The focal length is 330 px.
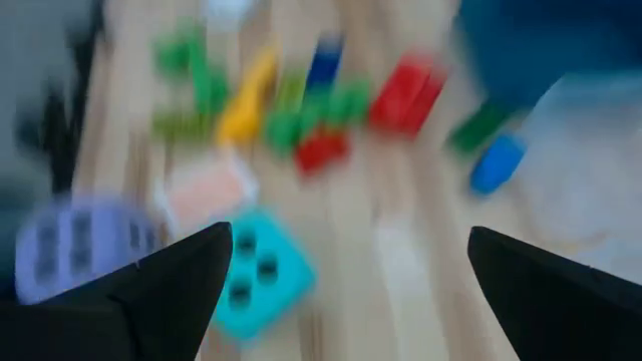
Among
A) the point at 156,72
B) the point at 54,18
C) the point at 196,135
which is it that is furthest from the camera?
the point at 54,18

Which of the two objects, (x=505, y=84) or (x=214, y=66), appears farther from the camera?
(x=214, y=66)

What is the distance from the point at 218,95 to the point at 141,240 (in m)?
0.181

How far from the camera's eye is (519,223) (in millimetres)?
349

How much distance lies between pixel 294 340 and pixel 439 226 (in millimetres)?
186

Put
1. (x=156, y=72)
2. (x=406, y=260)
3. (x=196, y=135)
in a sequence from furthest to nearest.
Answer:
(x=156, y=72), (x=196, y=135), (x=406, y=260)

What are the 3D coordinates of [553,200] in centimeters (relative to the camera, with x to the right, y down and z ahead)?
(25.7, 2.0, 36.0)

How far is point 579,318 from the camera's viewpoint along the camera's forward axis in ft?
0.219

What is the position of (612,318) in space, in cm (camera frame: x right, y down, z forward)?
(5.4, 2.5, 6.0)

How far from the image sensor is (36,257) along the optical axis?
0.804 feet

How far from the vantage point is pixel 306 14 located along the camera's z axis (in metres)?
0.479

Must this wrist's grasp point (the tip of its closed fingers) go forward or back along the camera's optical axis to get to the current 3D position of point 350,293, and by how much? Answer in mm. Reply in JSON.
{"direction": "forward", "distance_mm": 207}

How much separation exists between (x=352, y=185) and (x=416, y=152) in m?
0.088

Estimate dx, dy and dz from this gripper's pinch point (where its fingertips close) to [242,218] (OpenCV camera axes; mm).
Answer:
(-75, 11, 156)

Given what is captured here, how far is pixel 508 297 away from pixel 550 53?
50.3 centimetres

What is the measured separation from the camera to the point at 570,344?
0.227 feet

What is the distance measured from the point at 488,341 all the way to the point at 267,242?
22.5 cm

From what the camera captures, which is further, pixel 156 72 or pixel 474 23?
pixel 156 72

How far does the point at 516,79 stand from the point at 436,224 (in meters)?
0.236

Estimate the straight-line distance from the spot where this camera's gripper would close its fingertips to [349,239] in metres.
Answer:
0.234

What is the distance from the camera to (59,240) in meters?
0.251

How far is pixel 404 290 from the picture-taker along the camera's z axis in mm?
318

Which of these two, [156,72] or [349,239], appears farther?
[156,72]

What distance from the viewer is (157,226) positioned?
0.340 meters

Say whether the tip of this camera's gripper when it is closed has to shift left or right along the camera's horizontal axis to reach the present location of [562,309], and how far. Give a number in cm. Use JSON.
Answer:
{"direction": "right", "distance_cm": 4.2}

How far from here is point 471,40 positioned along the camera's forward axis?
39.8cm

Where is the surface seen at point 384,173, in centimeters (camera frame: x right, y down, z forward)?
(7.1, -0.9, 37.0)
